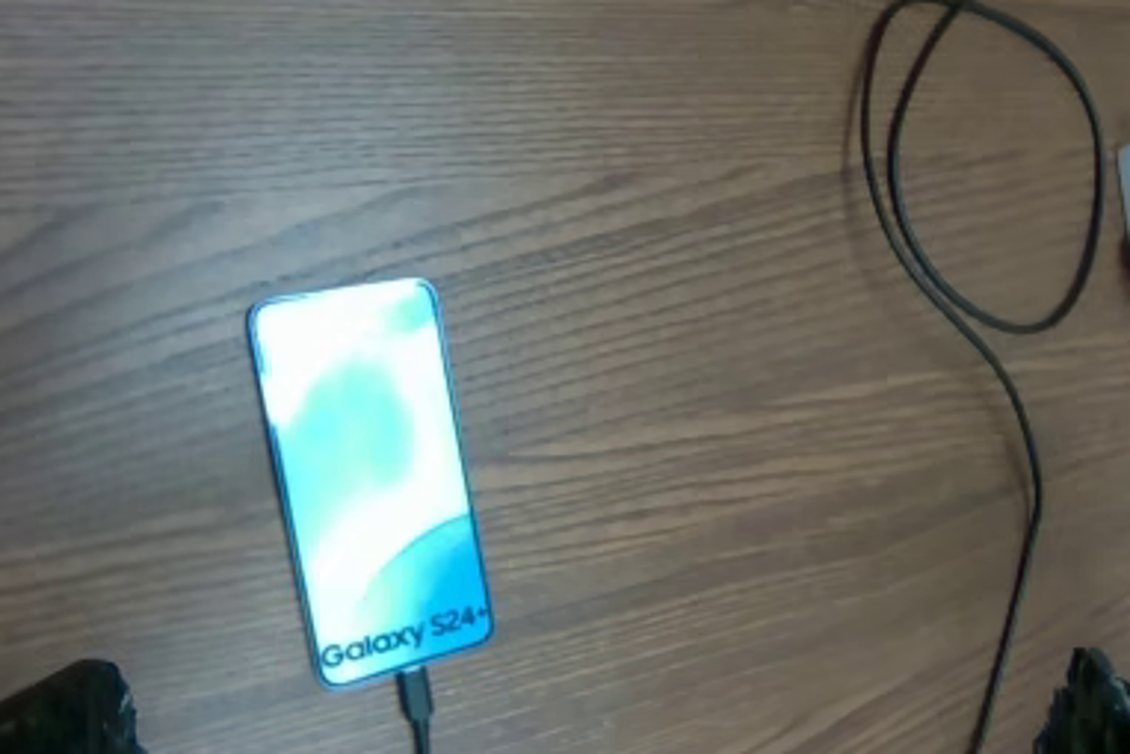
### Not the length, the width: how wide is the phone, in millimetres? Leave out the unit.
73

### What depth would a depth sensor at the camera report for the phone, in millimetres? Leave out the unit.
390

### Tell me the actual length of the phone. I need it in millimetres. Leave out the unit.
156

